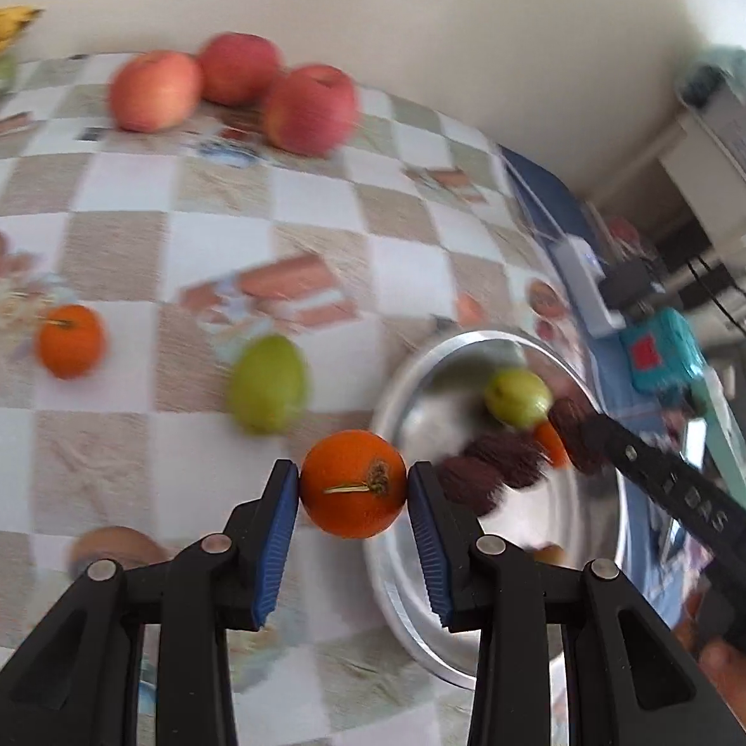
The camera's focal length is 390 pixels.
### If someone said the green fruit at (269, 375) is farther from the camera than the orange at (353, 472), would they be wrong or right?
Right.

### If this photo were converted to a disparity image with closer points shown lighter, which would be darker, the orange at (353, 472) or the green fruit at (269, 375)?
The green fruit.

